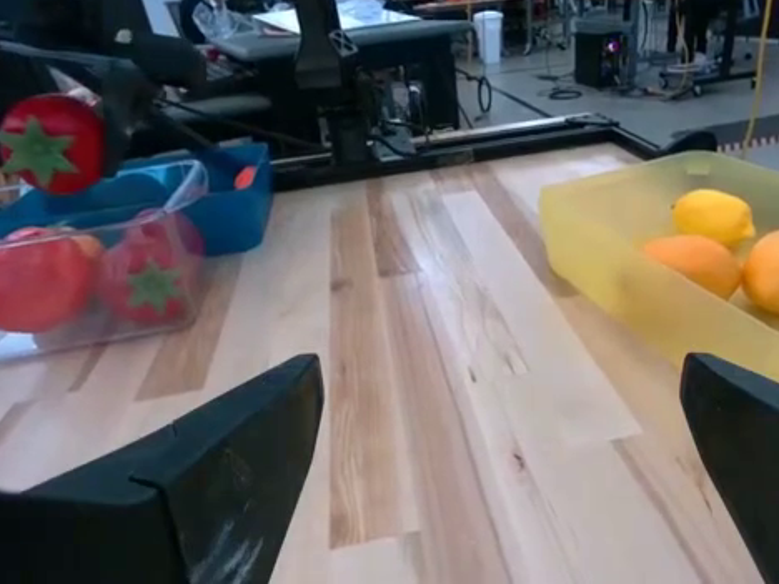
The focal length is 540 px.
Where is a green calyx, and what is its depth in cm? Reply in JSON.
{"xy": [37, 150], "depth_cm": 37.6}
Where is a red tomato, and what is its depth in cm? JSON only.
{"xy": [25, 282], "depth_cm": 39.2}
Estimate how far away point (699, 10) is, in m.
4.293
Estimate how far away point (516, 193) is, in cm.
63.8
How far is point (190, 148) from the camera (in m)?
0.684
